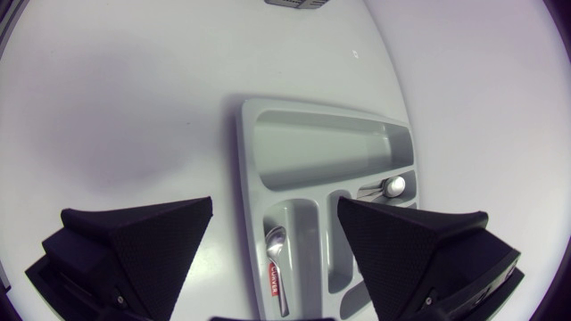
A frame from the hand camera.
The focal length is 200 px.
Depth of pixel <256, 256> from the viewer? Tell me briefly. Roughly 0.152 m from the viewpoint.
Please report the distance between the lens and pixel <393, 197>. Tell me briefly. Maybe 0.347 m.
Would you say pixel <175, 234> or pixel <340, 57> is farther from the camera? Tell me briefly. Pixel <340, 57> is farther.
whats closer to the camera pixel <257, 93> or pixel <254, 236>
Tell me briefly. Pixel <254, 236>.
How far is pixel <175, 234> away from pixel <254, 236>? Tell me briefly. Estimated: 0.099 m.
Next, the distance between pixel <340, 57> and pixel <393, 197>. Tell me briefly. My estimate is 0.289 m.
Is the gap between the camera and pixel <211, 241> smaller than 0.4 m? yes
